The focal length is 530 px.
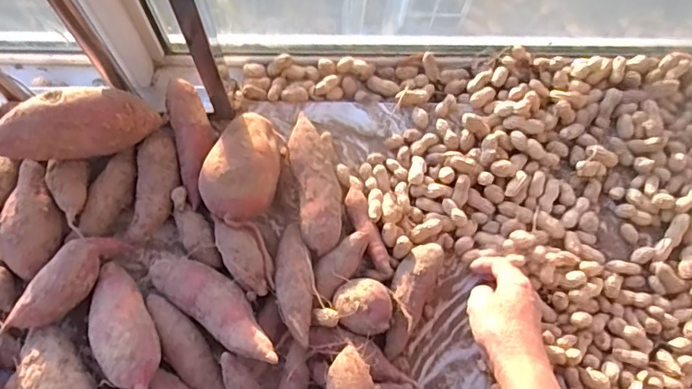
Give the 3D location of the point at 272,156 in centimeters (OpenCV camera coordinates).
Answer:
(-7.5, -3.8, 53.7)

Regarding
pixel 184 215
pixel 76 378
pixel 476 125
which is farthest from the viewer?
pixel 476 125

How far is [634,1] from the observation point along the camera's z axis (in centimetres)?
63.9

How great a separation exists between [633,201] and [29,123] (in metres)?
0.618

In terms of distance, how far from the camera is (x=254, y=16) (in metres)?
0.583

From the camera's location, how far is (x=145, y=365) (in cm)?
45.6

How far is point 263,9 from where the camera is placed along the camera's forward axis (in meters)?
0.580

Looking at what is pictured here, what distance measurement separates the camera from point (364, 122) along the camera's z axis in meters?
0.618

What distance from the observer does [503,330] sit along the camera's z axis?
1.433 ft

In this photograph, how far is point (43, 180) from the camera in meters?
0.527

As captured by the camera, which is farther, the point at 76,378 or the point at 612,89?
the point at 612,89

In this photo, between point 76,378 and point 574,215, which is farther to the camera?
point 574,215

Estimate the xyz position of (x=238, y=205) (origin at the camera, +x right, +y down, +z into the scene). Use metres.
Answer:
(-0.107, 0.011, 0.518)

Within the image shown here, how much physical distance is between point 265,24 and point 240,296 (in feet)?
0.990

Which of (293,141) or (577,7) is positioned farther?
(577,7)

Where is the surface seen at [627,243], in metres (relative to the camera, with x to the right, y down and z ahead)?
(0.298, 0.053, 0.584)

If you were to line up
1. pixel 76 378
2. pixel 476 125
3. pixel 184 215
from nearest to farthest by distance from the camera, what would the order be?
pixel 76 378
pixel 184 215
pixel 476 125

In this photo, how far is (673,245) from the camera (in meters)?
0.575

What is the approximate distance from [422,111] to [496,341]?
0.278 metres

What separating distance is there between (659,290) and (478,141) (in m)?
0.238

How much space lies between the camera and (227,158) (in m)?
0.513

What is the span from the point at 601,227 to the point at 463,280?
0.531ft

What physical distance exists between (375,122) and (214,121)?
0.605 feet
